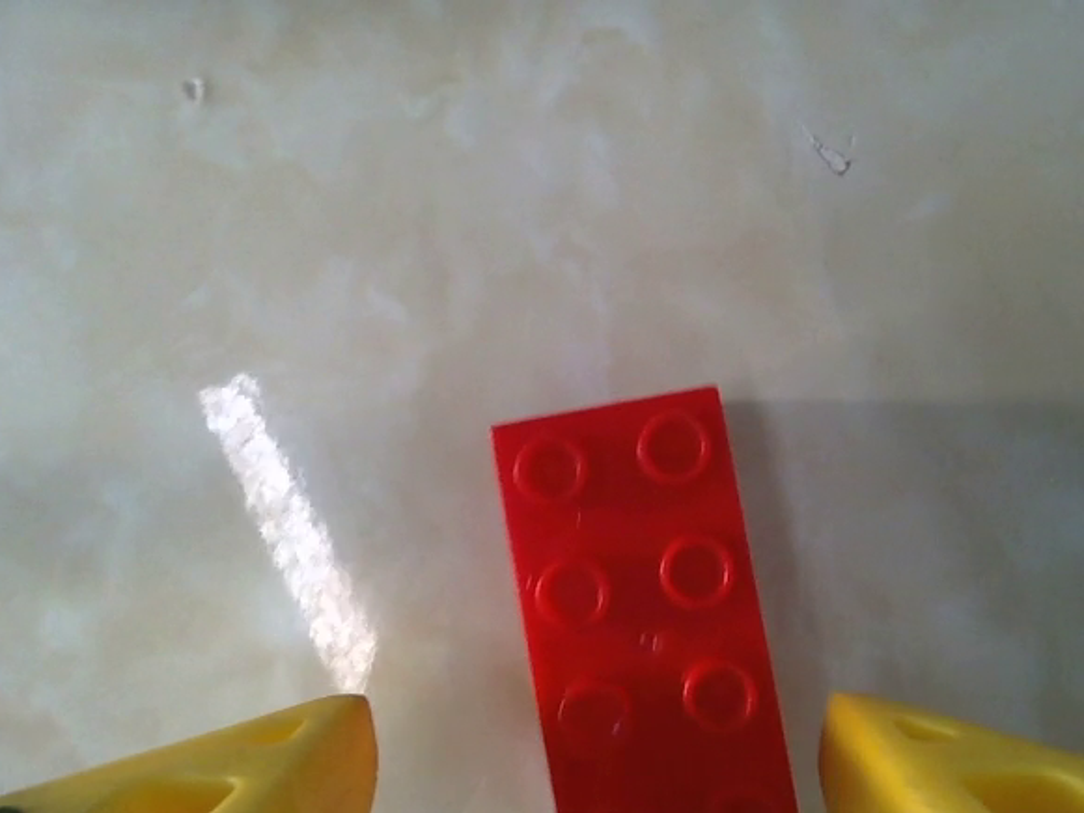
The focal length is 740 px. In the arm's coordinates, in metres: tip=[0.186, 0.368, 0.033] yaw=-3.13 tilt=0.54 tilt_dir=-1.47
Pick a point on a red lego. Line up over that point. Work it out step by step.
Red lego: pixel (648, 634)
Going straight down, the gripper lands at: (600, 731)
Gap right in the picture: about 0.006 m
Gap up in the picture: about 0.012 m
Picture right, in the arm's axes = (cos(yaw), sin(yaw)) = (cos(-3.13), sin(-3.13)) = (-1.000, -0.012)
Picture up, in the arm's axes = (-sin(yaw), cos(yaw)) = (0.012, -1.000)
Move = gap right * picture right + gap up * picture up = 0.006 * (-1.000, -0.012) + 0.012 * (0.012, -1.000) = (-0.006, -0.012) m
Goal = tip + move = (0.186, 0.368) + (-0.006, -0.012) = (0.180, 0.356) m
Distance to move = sqrt((-0.006)^2 + (-0.012)^2) = 0.013 m
Lined up already (within 0.02 m)? 0.013 < 0.02, so yes
